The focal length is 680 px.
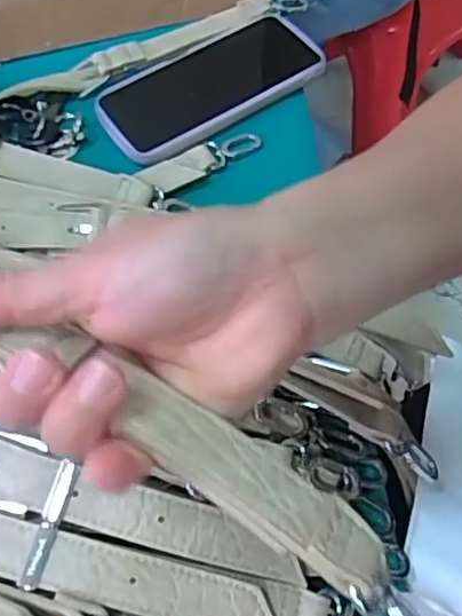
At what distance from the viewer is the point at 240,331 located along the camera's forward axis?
221 mm

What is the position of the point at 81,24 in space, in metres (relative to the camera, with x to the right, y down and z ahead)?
(-0.123, -0.237, 0.567)

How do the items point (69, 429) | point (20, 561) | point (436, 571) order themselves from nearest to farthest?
point (69, 429)
point (20, 561)
point (436, 571)

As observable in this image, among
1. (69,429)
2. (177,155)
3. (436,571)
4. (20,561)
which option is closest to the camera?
(69,429)

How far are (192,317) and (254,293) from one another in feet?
0.07

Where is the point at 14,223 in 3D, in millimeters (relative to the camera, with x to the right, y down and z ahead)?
(-130, -52, 426)

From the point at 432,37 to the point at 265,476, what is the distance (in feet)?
3.07

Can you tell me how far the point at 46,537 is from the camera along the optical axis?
316mm

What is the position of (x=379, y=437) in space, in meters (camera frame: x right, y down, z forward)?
(0.076, 0.066, 0.349)

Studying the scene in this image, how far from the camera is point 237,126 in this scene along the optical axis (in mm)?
497

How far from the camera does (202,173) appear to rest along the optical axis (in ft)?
1.55

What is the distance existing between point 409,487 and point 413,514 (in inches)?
0.87

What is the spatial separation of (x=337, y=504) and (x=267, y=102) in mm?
357

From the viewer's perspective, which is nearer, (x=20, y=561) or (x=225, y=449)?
(x=225, y=449)

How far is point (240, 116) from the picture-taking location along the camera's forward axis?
497 millimetres

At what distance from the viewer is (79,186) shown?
0.46 meters

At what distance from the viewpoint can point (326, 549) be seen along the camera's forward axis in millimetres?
209

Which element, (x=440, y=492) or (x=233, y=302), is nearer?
(x=233, y=302)

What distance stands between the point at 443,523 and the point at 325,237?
0.677ft

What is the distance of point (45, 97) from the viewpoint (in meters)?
0.54

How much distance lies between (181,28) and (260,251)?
15.69 inches

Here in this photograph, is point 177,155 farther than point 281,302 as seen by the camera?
Yes

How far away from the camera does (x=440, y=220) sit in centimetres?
26.8
